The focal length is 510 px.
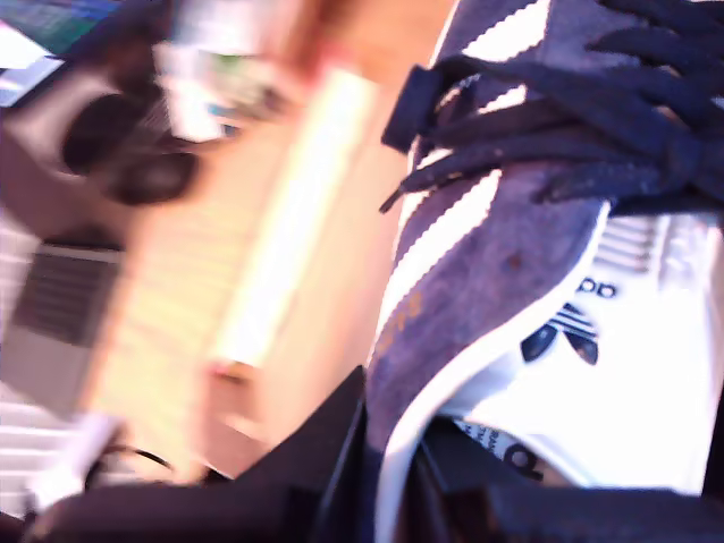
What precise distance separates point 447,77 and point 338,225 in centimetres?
35.0

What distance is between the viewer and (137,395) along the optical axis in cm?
60.4

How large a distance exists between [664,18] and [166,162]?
0.67 meters

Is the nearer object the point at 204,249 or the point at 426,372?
the point at 426,372

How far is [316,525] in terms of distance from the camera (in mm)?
71

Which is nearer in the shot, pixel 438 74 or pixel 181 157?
pixel 438 74

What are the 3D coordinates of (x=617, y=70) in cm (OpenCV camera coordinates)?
(5.1, -4.0, 10.3)

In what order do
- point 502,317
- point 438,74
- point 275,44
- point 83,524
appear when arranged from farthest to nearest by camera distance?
point 275,44 > point 438,74 > point 502,317 > point 83,524

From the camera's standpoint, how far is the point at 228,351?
0.54 metres

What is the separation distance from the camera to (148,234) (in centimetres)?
71.2

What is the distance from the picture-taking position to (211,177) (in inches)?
26.10

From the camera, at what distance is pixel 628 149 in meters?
0.09

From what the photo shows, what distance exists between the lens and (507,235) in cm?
8.9

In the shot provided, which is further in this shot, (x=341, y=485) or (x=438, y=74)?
(x=438, y=74)

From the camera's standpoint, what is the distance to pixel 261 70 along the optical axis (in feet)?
1.87

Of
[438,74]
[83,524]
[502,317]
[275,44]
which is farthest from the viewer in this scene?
[275,44]

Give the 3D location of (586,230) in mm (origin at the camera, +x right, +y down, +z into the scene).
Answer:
(37, -7, 84)

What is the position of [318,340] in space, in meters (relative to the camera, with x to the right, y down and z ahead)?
(-0.038, 0.060, 0.448)

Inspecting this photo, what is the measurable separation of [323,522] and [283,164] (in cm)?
53.9

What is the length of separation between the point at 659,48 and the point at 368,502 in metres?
0.11

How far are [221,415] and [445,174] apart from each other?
437mm

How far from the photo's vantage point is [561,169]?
0.307 feet

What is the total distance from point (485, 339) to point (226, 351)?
0.49 metres
